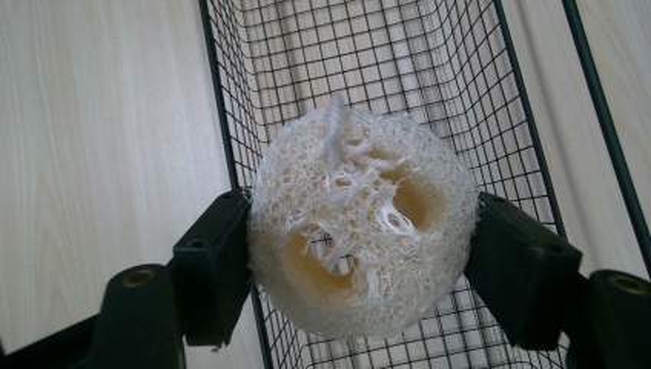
depth of the loofah sponge at pixel (361, 231)
[m] Format: JSON
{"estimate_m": 0.071}

How far away does the spot at (148, 200) sit from the point where this was shot in m? Format: JSON
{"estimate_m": 0.245}

I want to know how far the spot at (556, 105) is from the camera. [m] Format: JSON
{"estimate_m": 0.233}

Give the 3D distance separating the spot at (341, 202) and the loofah sponge at pixel (361, 231). [m] Format: JSON
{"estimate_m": 0.008}

camera to the spot at (472, 305) distance pls
[m] Format: JSON
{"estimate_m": 0.224}

which one closer to camera, the spot at (160, 59) or the spot at (341, 202)? Format: JSON
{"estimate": "spot at (341, 202)"}

